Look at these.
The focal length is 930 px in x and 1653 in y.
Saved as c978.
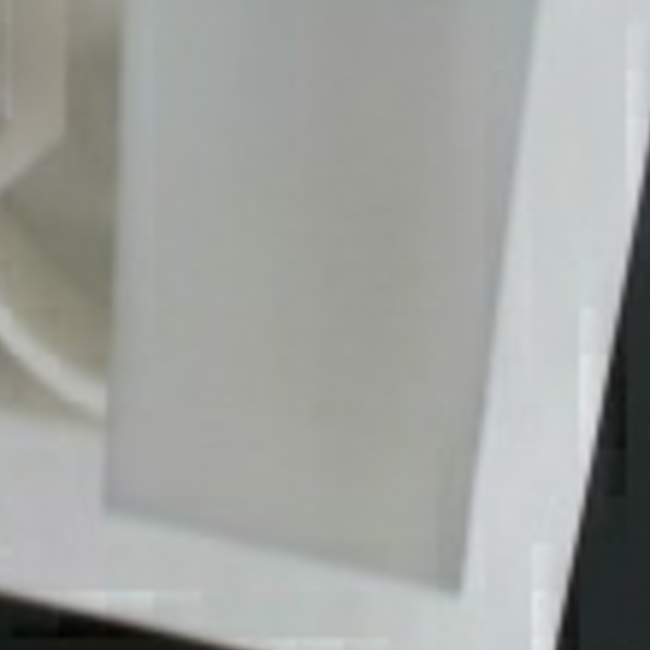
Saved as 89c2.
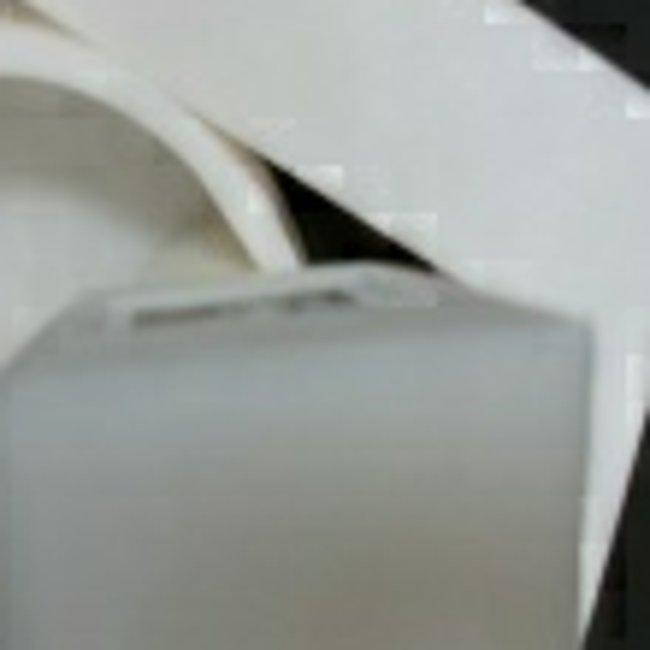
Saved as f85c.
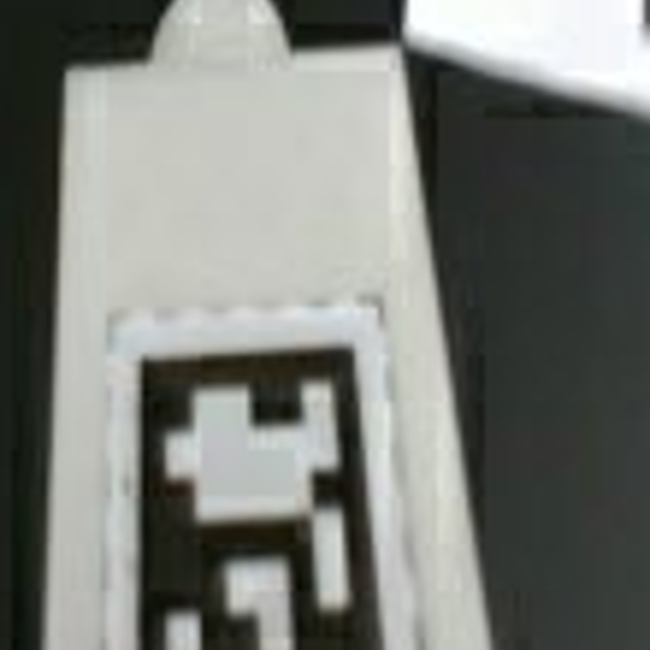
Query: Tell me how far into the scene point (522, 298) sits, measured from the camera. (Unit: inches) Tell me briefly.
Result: 8.1 in, roughly.
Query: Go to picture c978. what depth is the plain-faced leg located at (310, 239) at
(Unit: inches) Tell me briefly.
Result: 3.3 in or so.
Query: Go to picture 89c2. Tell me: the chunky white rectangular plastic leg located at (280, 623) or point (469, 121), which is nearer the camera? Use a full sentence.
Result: That would be the chunky white rectangular plastic leg located at (280, 623).
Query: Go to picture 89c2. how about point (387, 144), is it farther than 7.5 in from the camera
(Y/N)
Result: N
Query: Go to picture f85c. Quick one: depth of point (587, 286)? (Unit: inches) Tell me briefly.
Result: Maybe 8.2 in.
